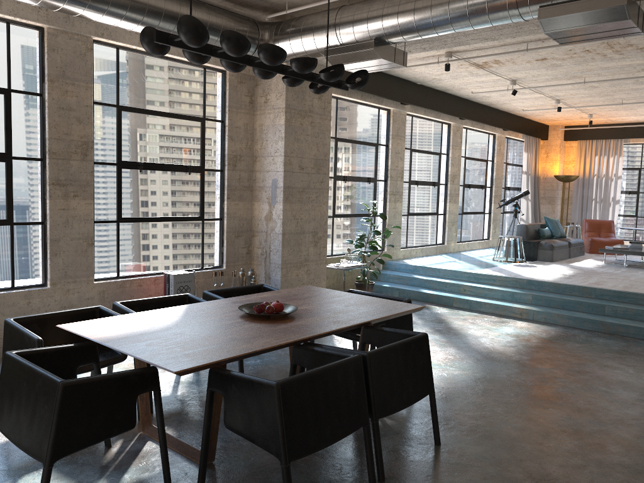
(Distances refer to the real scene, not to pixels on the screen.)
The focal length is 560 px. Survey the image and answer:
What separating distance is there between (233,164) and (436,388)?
13.0ft

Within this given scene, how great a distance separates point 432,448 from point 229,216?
4397 mm

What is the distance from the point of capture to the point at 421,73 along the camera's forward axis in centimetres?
926

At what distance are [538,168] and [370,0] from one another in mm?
10803

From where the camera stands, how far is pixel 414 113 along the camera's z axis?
10321 millimetres

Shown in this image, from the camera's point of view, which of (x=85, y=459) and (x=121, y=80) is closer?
(x=85, y=459)

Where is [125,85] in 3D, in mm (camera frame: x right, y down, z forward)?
(-2144, -1705, 6084)

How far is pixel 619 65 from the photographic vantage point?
27.1 ft

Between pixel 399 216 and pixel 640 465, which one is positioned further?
pixel 399 216

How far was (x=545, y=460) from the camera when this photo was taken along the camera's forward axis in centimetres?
356

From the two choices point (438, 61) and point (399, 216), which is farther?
point (399, 216)

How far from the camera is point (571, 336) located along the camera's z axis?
6.78m

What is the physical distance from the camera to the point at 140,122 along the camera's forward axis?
246 inches

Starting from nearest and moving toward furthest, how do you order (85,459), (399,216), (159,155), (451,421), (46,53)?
(85,459), (451,421), (46,53), (159,155), (399,216)

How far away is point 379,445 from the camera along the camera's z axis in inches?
127

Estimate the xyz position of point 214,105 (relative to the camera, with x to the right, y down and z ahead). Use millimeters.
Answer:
(-1349, -1705, 7015)

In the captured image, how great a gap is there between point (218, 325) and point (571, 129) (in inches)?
556

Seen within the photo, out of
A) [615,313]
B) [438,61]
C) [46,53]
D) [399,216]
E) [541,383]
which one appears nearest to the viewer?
[541,383]

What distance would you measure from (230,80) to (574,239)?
27.0 feet

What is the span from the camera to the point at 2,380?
9.88 ft

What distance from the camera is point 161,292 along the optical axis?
6567mm

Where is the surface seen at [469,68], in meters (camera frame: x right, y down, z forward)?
(2.32, -2.71, 8.77)

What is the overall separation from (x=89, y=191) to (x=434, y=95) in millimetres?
6893
